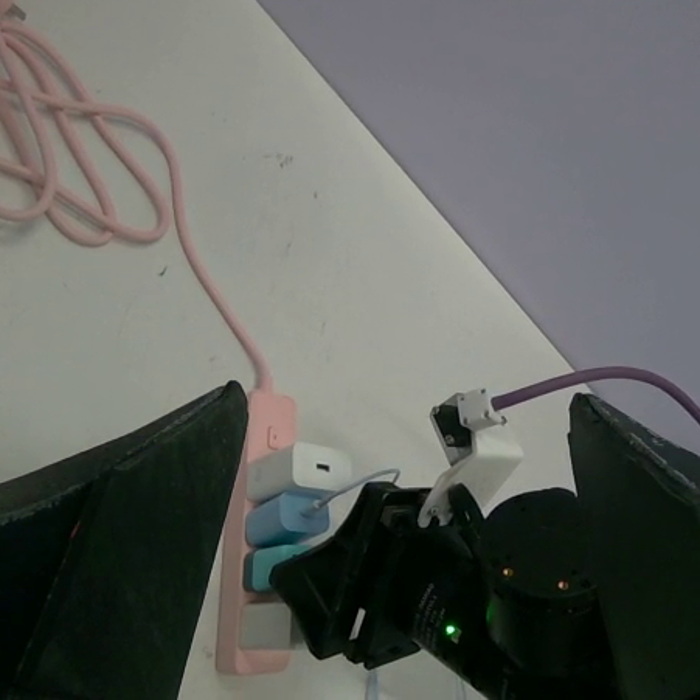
Tell me the width of the white adapter at (303, 467) in the real world.
[A] 3 centimeters
[B] 5 centimeters
A
What would the white adapter at (303, 467) measure tip to tip?
[A] 8 centimeters
[B] 2 centimeters
[C] 3 centimeters
[D] 5 centimeters
A
From where this photo was taken, how far away is the white adapter at (303, 467)?
[A] 22 centimeters
[B] 42 centimeters
B
